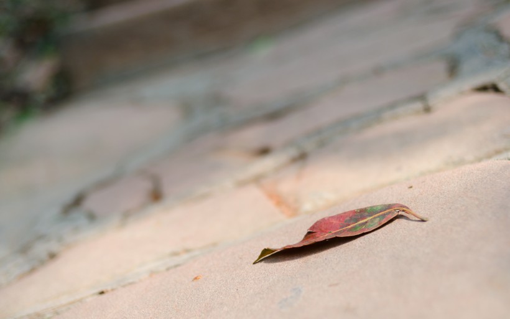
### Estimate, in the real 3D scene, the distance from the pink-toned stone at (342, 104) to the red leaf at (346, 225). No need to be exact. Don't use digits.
twenty-three centimetres

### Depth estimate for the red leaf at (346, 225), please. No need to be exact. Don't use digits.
thirty-six centimetres

